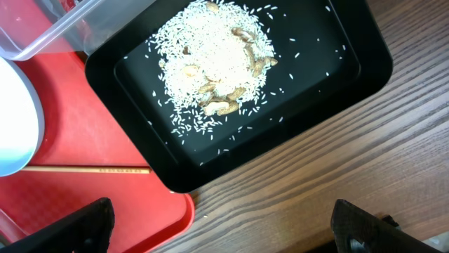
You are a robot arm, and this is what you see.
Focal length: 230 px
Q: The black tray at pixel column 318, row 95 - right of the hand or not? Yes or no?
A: yes
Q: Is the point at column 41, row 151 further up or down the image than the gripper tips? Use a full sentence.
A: The point at column 41, row 151 is further up in the image.
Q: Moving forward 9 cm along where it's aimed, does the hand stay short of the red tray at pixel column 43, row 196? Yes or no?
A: yes
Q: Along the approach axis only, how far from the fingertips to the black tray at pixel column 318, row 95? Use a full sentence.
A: Projected onto the approach axis, the distance from the fingertips to the black tray at pixel column 318, row 95 comes to 18.1 cm.
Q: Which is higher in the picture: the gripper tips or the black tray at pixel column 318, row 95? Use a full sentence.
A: The black tray at pixel column 318, row 95 is higher in the picture.
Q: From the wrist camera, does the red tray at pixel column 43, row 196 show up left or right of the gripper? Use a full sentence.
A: The side of the gripper that the red tray at pixel column 43, row 196 is on is the left.
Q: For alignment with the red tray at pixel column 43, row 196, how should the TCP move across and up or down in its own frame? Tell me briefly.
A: Shift 27.5 cm left and 16.9 cm down.
